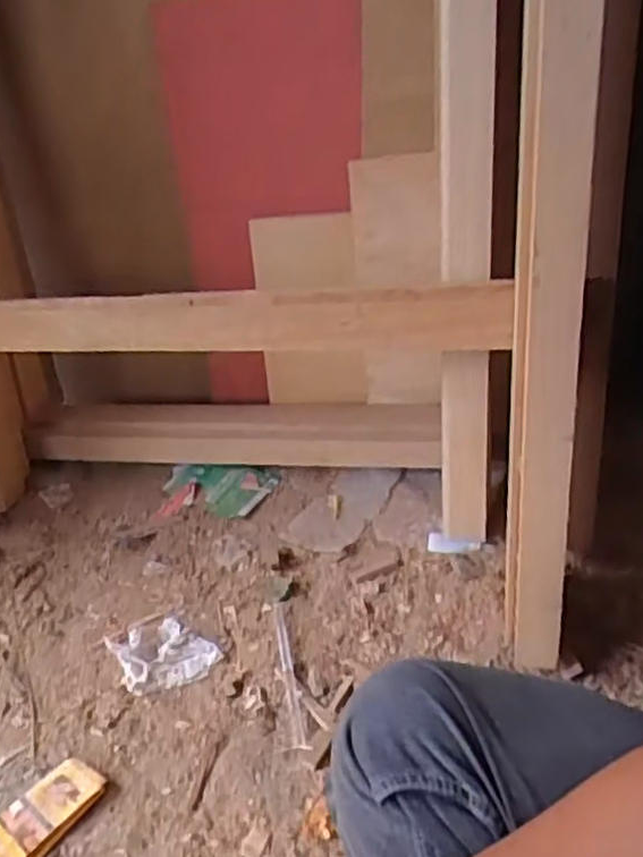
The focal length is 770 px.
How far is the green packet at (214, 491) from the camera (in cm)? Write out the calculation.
Endpoints: (163, 486), (273, 490)
True size ~ 16.1 cm
Apparent size = sqrt((273 - 163)**2 + (490 - 486)**2) = 110 px
Distance from the camera = focal length * true size / apparent size = 770 * 16.1 / 110 = 112.7 cm
